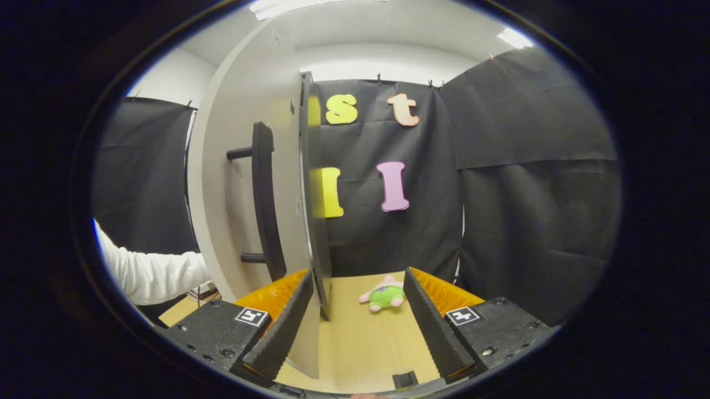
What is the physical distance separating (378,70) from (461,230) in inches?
51.89

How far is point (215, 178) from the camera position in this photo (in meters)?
0.125

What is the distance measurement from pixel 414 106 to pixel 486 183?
2.125 feet

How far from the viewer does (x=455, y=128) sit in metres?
0.853

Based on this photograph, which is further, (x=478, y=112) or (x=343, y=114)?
(x=343, y=114)

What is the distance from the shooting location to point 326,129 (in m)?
0.906

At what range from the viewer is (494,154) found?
64.9 cm

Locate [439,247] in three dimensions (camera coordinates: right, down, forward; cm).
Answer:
(49.3, 29.5, 95.3)

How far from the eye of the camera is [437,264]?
965mm

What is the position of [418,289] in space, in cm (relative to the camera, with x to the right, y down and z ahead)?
(4.2, 6.6, 10.3)

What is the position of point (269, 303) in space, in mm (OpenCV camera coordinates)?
(-55, 73, 88)

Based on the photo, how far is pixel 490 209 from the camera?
0.749m

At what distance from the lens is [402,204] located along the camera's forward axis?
3.053 ft

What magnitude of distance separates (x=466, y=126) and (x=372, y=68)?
759 millimetres

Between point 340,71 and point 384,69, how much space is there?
30.1cm

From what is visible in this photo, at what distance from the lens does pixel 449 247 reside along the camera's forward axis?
0.953 meters

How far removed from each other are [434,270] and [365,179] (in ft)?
2.468

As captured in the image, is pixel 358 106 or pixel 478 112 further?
pixel 358 106

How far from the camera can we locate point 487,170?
2.394 ft

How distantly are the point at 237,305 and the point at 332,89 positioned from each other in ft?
3.969
